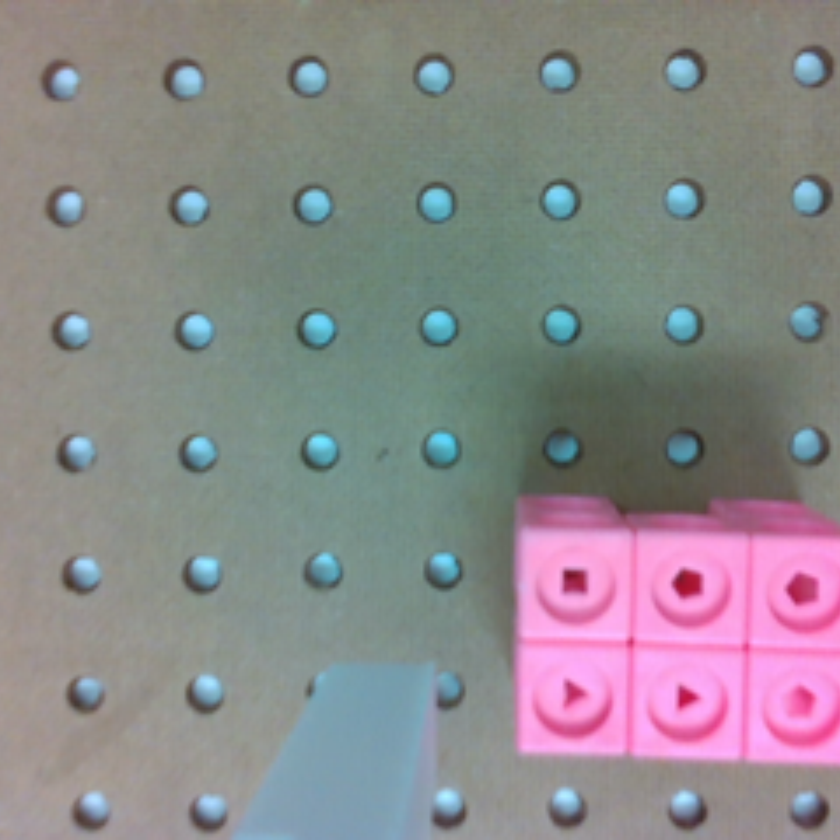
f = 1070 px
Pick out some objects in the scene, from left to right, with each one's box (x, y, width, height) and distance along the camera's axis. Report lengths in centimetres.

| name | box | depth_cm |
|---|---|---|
| pink toy block | [514, 640, 116, 116] | 18.6 |
| pink toy block | [514, 497, 120, 143] | 18.3 |
| pink toy block | [626, 514, 123, 134] | 18.7 |
| pink toy block | [630, 644, 116, 116] | 18.6 |

